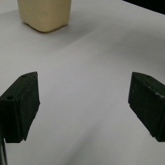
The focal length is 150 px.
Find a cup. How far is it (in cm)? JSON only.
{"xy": [44, 13], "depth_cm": 25.5}
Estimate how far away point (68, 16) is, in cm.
30.5
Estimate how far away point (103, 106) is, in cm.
18.6
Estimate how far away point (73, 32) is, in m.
0.305
